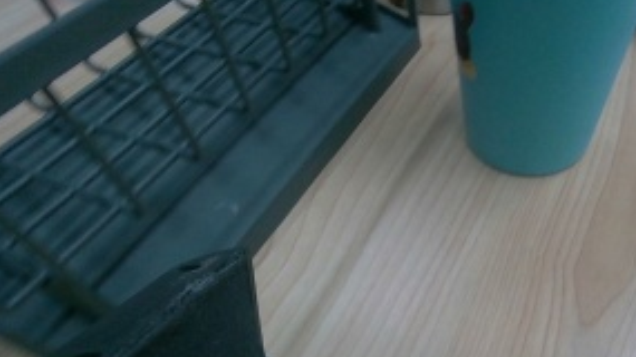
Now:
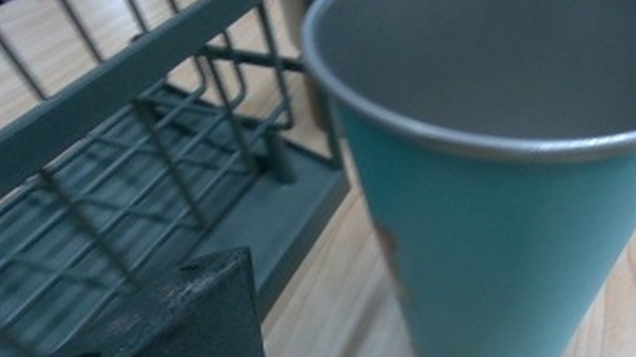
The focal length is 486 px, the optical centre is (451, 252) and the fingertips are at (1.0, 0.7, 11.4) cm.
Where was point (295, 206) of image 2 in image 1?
[380, 50]
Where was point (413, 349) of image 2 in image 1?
[470, 147]
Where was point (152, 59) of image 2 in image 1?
out of view
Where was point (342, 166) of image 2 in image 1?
[416, 25]
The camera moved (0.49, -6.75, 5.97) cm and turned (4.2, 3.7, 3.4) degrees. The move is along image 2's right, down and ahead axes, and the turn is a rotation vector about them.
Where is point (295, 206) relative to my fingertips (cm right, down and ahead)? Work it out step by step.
Match in image 1: (380, 50)
Lens distortion: small
With the camera's turn undone = (380, 50) rotated by (-4.2, -3.7, -3.4) degrees = (339, 94)
Shift in y = 94 - 206 = -112 px
Pixels from centre = 94 - 252 = -158 px
Depth = (focal length · move down - pixels from centre · move ahead) / shift = (486 · (-6.75) - (-158) · 5.97) / (-112) = (-3280.5 - (-943.26)) / (-112) = -2337.24 / (-112) = 20.9 cm
Right of the camera = (x - centre x) · depth / focal length = (295 - 451) · 20.9 / 486 = -6.7 cm
Down from the camera = (y - centre y) · depth / focal length = (206 - 252) · 20.9 / 486 = -2.0 cm
Offset = (right, down, depth) - fingertips = (-6.7, -2.0, 20.9) - (1.0, 0.7, 11.4) = (-7.7, -2.7, 9.5) cm
Between the fingers? no
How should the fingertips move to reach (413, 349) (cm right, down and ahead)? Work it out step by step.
Match in image 1: (470, 147)
Lens distortion: small
With the camera's turn undone = (470, 147) rotated by (-4.2, -3.7, -3.4) degrees = (433, 184)
Shift in y = 184 - 349 = -165 px
Pixels from centre = 184 - 252 = -68 px
Depth = (focal length · move down - pixels from centre · move ahead) / shift = (486 · (-6.75) - (-68) · 5.97) / (-165) = (-3280.5 - (-405.96)) / (-165) = -2874.54 / (-165) = 17.4 cm
Right of the camera = (x - centre x) · depth / focal length = (413 - 451) · 17.4 / 486 = -1.4 cm
Down from the camera = (y - centre y) · depth / focal length = (349 - 252) · 17.4 / 486 = 3.5 cm
Offset = (right, down, depth) - fingertips = (-1.4, 3.5, 17.4) - (1.0, 0.7, 11.4) = (-2.4, 2.8, 6.0) cm
Between the fingers? no
